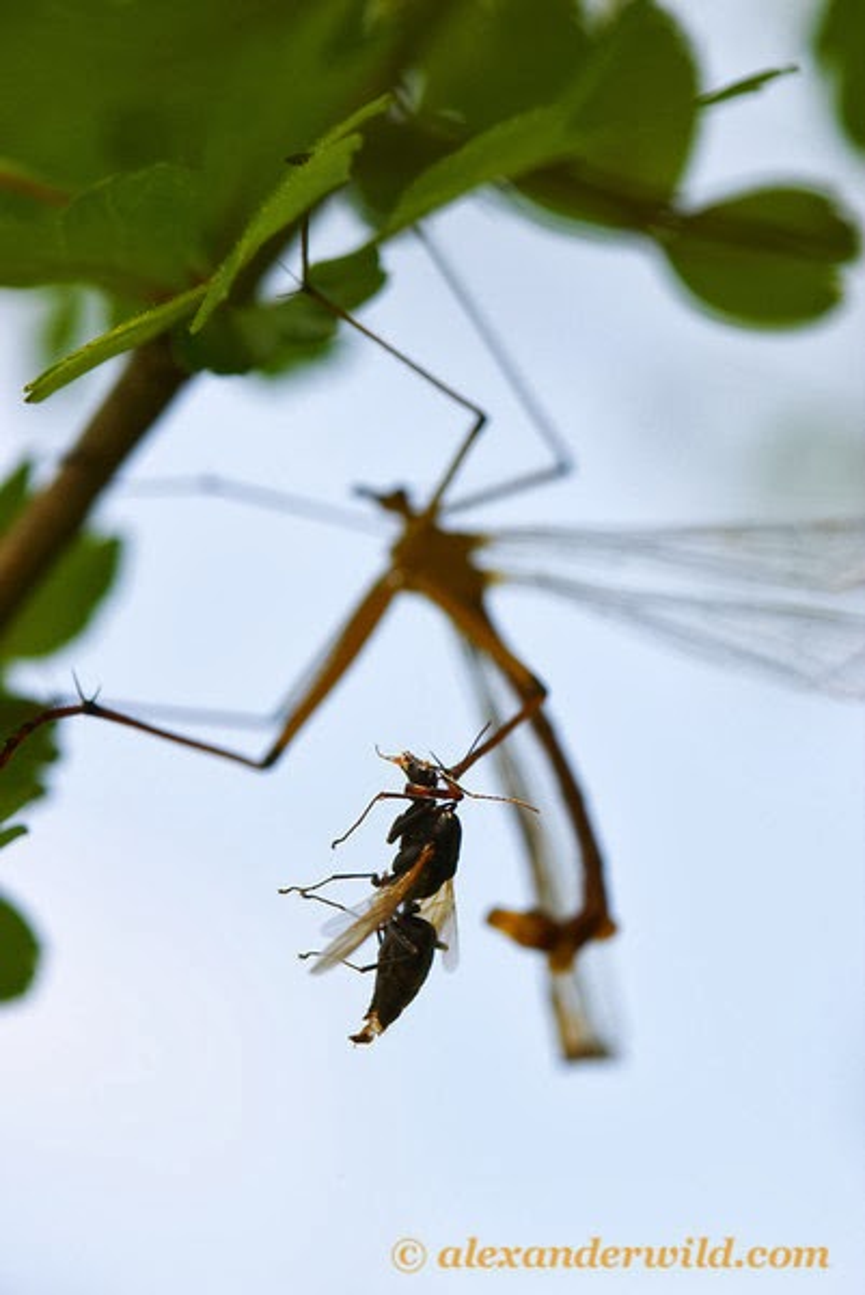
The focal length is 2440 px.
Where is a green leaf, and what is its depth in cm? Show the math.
Location: (290, 201)
Edge pixels: (193, 331), (385, 96)
Size in the image = sqrt((385 - 193)^2 + (331 - 96)^2) = 303 px
Real size: about 1.0 cm
Depth = focal length * real size / size in the image = 2440 * 1.0 / 303 = 8.1 cm
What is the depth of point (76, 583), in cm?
11.7
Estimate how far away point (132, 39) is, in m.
0.103
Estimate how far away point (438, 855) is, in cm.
9.6
